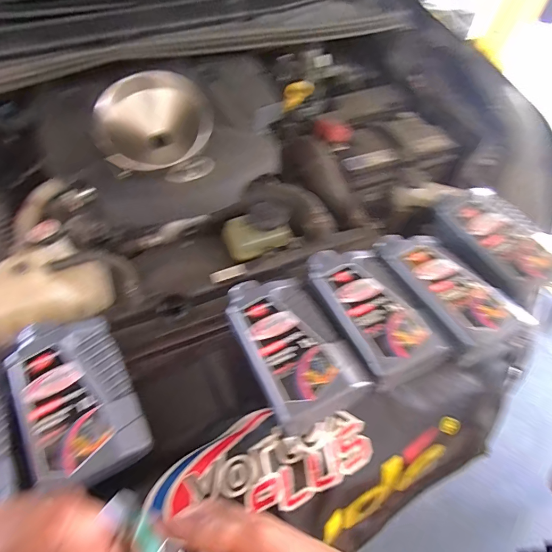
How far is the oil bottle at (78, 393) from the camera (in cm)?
46.4
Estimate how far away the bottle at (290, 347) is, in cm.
50.3
